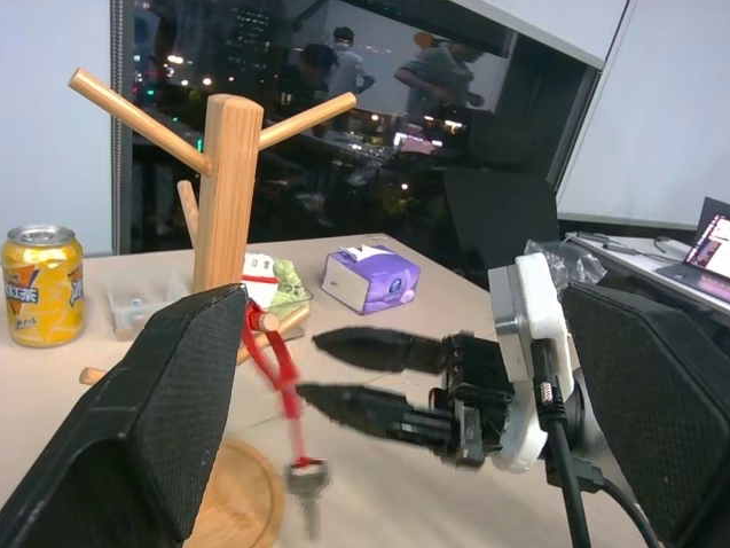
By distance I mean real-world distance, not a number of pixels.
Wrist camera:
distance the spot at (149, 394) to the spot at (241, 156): 202 mm
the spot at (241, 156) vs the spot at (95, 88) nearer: the spot at (95, 88)
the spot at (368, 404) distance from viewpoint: 232 mm
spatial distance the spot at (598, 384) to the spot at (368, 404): 157 mm
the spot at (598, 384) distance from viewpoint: 88 mm
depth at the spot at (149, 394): 60 mm
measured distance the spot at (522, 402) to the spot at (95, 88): 249 mm
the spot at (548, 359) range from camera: 184 mm
